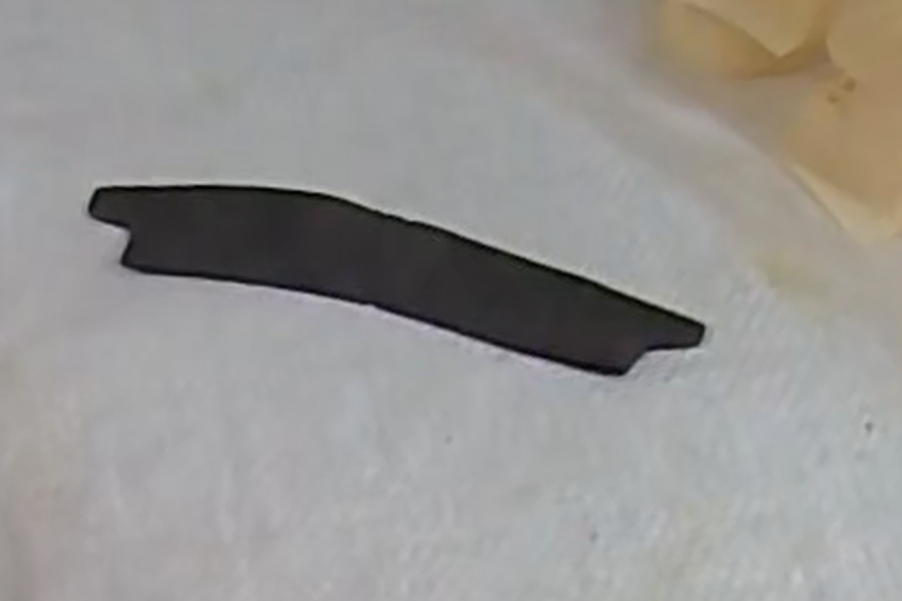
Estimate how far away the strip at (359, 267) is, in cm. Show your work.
Endpoints: (88, 201), (703, 336)
True size ≈ 16.1 cm
Size in the image = sqrt((703 - 88)^2 + (336 - 201)^2) = 630 px
Focal length ≈ 1400 px
Depth = focal length * true size / size in the image = 1400 * 16.1 / 630 = 35.8 cm
